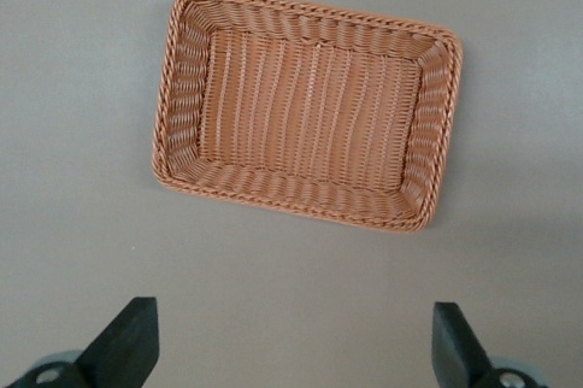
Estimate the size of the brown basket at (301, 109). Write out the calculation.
Real size ≈ 34.6 cm
Edges: (161, 83), (449, 134)
Apparent size = √((449 − 161)² + (134 − 83)²) = 292 px
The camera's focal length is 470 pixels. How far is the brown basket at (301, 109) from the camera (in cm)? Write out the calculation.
Depth = focal length × real size / apparent size = 470 × 34.6 / 292 = 55.7 cm
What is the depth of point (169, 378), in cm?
64.5
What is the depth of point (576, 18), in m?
0.582
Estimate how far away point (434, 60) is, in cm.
56.5
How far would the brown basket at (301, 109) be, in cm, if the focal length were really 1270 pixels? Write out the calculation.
Depth = focal length × real size / apparent size = 1270 × 34.6 / 292 = 150.5 cm
